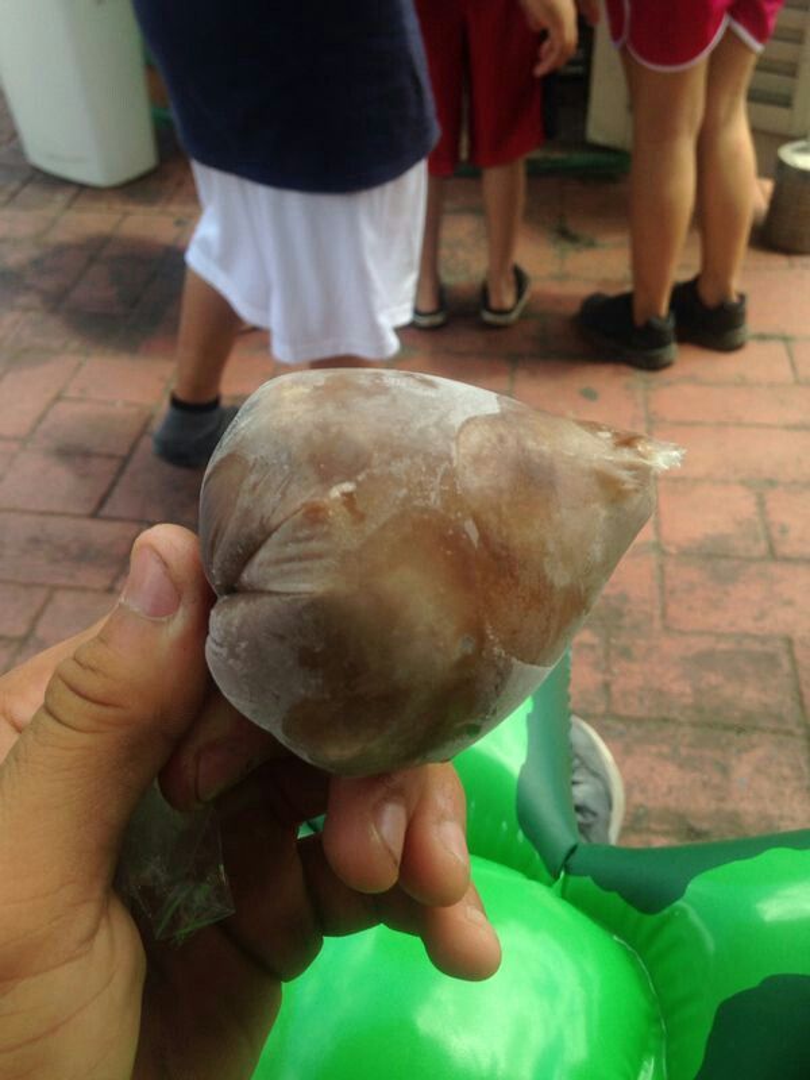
**Question:** how wide would u say the plastic bag located at (407, 556) is
Tell me briefly.
**Answer:** The width of the plastic bag located at (407, 556) is 0.073 meters.

